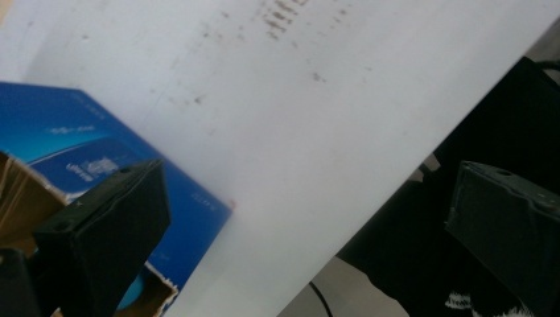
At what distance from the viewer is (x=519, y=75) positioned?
1.396 feet

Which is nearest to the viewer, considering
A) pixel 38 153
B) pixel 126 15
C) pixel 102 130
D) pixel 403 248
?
pixel 38 153

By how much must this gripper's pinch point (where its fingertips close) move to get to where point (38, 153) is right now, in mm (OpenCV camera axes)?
(-196, -11, 106)

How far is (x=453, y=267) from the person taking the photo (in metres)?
0.436

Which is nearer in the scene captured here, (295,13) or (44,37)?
(295,13)

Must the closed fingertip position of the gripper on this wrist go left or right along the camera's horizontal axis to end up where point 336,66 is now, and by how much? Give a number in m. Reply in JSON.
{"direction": "right", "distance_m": 0.054}

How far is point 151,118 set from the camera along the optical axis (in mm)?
356

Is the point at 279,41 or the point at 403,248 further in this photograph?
the point at 403,248

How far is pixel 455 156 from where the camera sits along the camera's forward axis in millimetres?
495

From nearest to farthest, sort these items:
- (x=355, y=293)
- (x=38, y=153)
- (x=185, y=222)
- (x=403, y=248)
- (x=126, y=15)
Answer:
1. (x=38, y=153)
2. (x=185, y=222)
3. (x=126, y=15)
4. (x=403, y=248)
5. (x=355, y=293)

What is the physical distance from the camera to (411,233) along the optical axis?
474 millimetres

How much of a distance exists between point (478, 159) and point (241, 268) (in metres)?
0.416

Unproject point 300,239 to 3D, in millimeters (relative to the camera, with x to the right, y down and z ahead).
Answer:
(26, 105, 373)

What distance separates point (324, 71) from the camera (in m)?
0.330

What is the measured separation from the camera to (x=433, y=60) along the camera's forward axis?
320 mm

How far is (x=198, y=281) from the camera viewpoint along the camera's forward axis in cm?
39.6

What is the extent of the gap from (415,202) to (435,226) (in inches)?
1.95

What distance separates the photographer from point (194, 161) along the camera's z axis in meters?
0.363

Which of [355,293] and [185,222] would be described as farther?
[355,293]

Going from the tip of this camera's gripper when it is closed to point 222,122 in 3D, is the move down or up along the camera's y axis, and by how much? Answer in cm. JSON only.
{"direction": "up", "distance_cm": 5.2}

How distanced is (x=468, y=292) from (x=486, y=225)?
0.447 m

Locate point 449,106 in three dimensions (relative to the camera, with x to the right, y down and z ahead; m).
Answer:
(0.195, -0.061, 0.328)

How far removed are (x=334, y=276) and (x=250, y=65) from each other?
1007 millimetres

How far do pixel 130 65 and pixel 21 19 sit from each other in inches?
5.50

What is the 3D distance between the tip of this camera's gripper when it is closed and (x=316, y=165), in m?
0.241

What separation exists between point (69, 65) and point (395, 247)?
1.764ft

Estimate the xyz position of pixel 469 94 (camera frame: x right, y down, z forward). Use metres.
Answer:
(0.216, -0.073, 0.325)
